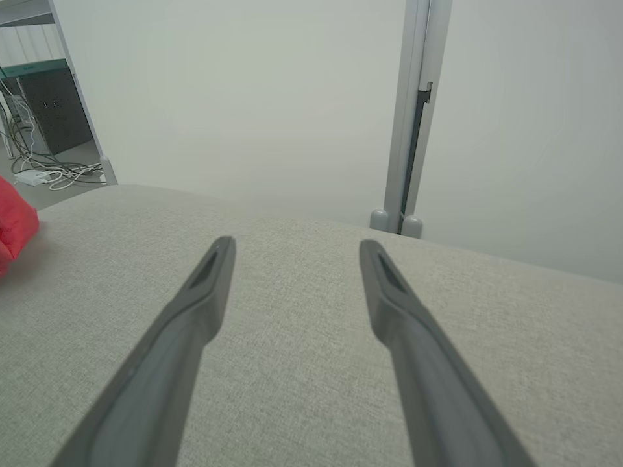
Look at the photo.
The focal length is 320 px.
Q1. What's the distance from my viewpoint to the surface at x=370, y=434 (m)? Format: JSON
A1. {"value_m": 0.185}

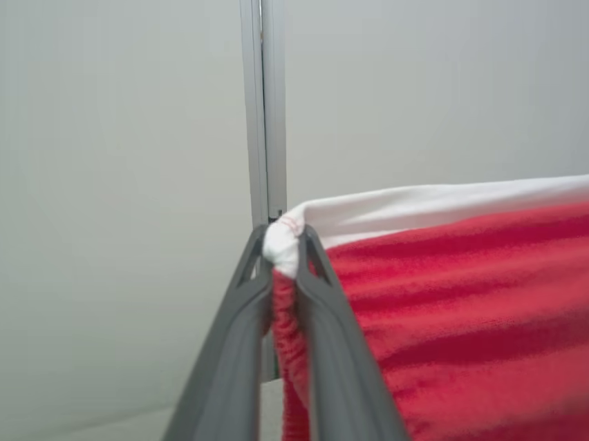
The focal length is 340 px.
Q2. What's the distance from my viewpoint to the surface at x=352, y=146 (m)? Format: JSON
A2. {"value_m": 0.633}

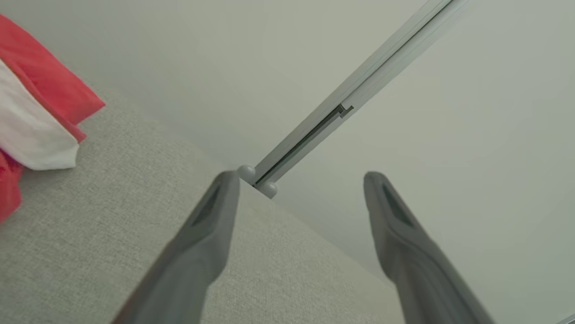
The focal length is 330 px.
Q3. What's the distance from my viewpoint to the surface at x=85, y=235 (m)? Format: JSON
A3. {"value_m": 0.233}

